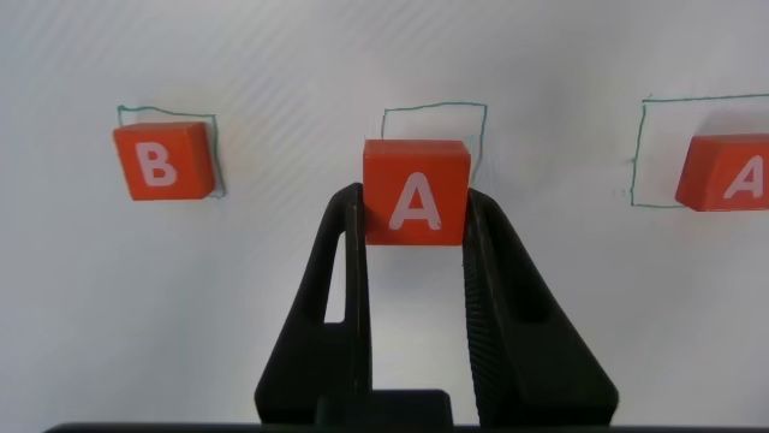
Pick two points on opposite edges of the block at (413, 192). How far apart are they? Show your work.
True span ≈ 3.0 cm
Endpoints: (363, 192), (466, 192)
Span in pixels = 466 - 363 = 103 px
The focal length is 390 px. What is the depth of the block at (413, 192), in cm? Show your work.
Distance from the camera = focal length · true span / span in pixels = 390 · 3.0 / 103 = 11.4 cm
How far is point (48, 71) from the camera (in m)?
0.15
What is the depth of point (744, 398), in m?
0.22
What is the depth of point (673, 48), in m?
0.15
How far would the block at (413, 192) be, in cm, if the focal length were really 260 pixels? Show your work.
Distance from the camera = focal length · true span / span in pixels = 260 · 3.0 / 103 = 7.6 cm
